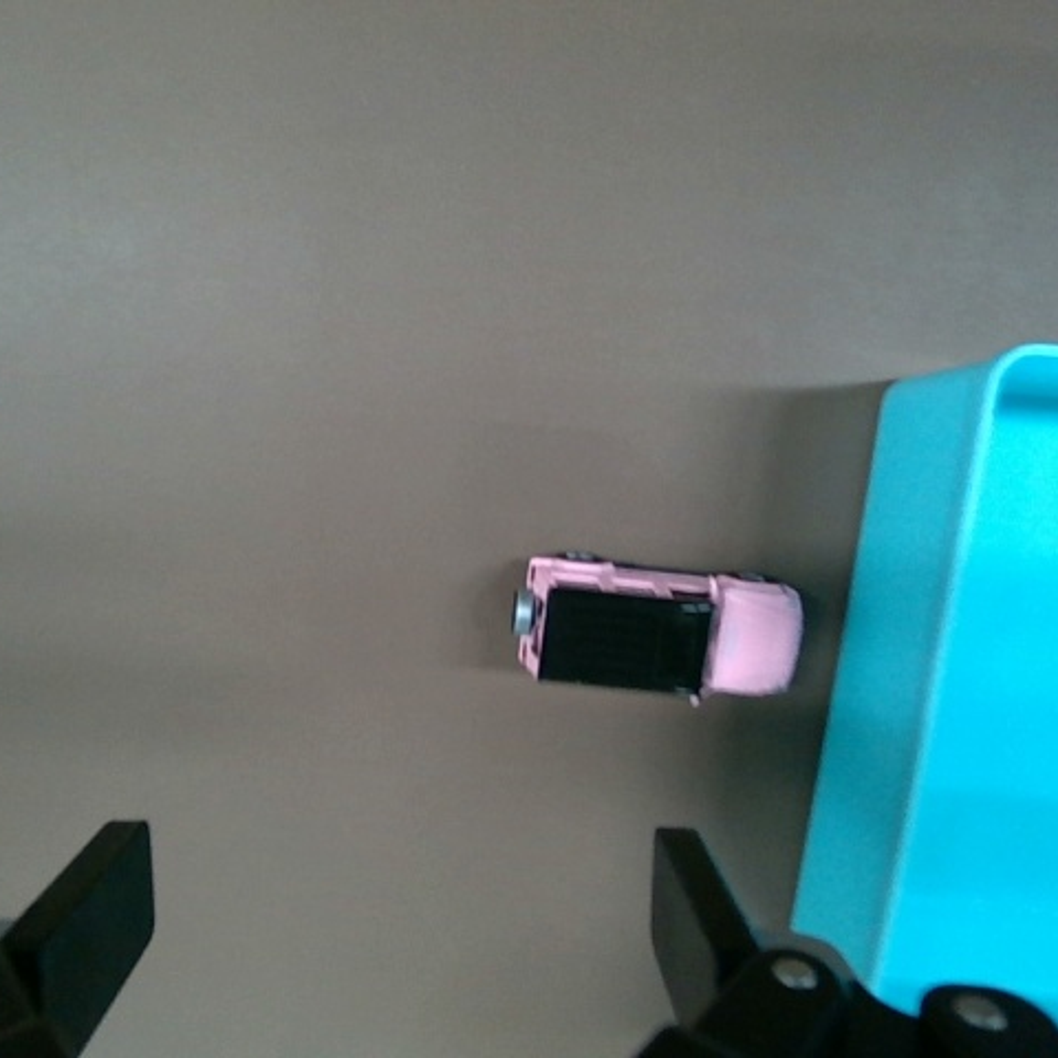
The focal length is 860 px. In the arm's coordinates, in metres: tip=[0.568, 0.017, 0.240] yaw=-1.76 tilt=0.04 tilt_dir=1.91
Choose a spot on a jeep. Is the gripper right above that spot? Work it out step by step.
Jeep: pixel (660, 638)
Spot straight below the gripper: (457, 588)
Offset right in the picture ≈ 0.086 m
Offset up in the picture ≈ -0.013 m
Picture right, in the arm's axes = (cos(yaw), sin(yaw)) = (cos(-1.76), sin(-1.76)) = (-0.188, -0.982)
Picture up, in the arm's axes = (-sin(yaw), cos(yaw)) = (0.982, -0.188)
Move = offset right * picture right + offset up * picture up = 0.086 * (-0.188, -0.982) + (-0.013) * (0.982, -0.188) = (-0.029, -0.082) m
Target = tip + move = (0.568, 0.017) + (-0.029, -0.082) = (0.539, -0.065) m
Distance to move = sqrt((-0.029)^2 + (-0.082)^2) = 0.087 m
Lined up (within 0.02 m)? 0.087 >= 0.02, so no
